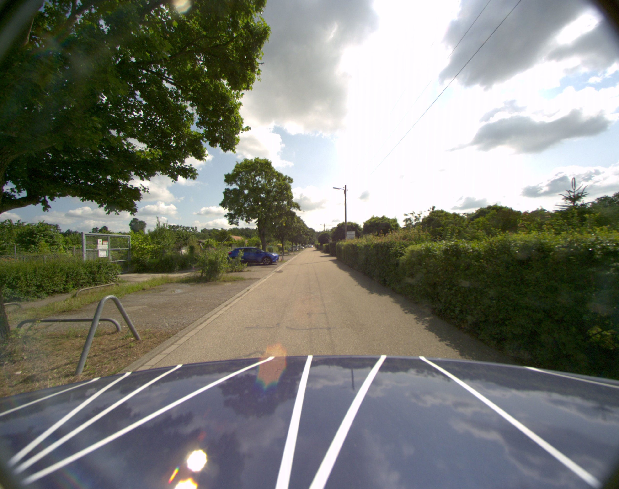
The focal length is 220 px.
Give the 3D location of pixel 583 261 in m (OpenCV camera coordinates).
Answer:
(2.85, 0.15, 2.27)

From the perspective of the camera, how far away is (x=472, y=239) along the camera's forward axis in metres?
14.2

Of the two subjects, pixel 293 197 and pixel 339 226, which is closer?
pixel 293 197

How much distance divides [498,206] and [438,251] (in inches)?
985

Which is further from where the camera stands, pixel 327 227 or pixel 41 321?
pixel 327 227

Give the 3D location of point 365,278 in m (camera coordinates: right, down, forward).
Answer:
(2.57, 1.47, 10.16)

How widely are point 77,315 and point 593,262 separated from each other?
9.82 metres

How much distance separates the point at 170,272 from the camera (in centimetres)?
1399

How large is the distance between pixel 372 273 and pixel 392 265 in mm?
2377

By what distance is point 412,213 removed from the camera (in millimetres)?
17328

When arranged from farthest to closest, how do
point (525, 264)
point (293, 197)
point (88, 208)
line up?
1. point (293, 197)
2. point (88, 208)
3. point (525, 264)

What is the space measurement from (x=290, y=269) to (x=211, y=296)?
7.47 meters

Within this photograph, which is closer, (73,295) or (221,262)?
(73,295)

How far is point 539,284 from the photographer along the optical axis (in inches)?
105

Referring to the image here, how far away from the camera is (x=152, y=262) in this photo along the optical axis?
15957 millimetres

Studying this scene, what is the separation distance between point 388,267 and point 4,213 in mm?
8440

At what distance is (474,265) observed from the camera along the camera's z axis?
12.1 feet

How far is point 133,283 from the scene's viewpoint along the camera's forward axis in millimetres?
10765

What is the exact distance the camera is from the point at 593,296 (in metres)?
2.36

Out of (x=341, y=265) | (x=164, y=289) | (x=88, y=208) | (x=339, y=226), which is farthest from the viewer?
(x=339, y=226)

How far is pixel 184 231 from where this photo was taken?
115ft

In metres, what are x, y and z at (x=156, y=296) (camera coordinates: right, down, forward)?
(-5.67, 1.81, 7.98)

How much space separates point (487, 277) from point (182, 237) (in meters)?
37.3
